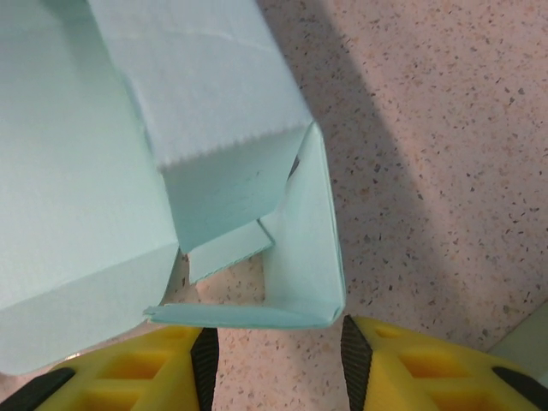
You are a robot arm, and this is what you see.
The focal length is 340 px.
(1) How far from the camera would you say point [68, 77] is? [millimeters] Leave out the unit.
Solution: 184
(2) Pick the nearer of point [26, 300] and point [447, 38].
Solution: point [26, 300]
(3) Estimate the distance from the camera to point [418, 175]. [millimeters] Leave out the unit.
Solution: 187
(4) Point [511, 109] is how far from the camera? [millimeters] Leave out the unit.
Solution: 198
(5) depth from camera for point [437, 318]
[millimeters] Leave out the unit.
Solution: 172
(6) distance camera point [129, 311]
[millimeters] Leave out the unit.
Solution: 163
